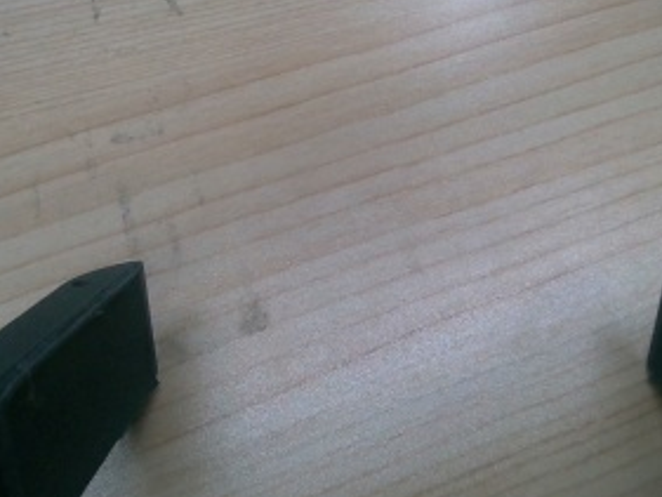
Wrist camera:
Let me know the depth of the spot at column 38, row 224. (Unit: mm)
114

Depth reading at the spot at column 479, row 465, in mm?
90

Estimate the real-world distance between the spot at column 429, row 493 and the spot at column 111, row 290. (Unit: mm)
63

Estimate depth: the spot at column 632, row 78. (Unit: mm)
127

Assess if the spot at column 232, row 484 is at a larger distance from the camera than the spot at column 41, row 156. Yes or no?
no

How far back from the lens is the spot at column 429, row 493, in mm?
89

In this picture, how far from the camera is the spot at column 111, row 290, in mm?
76

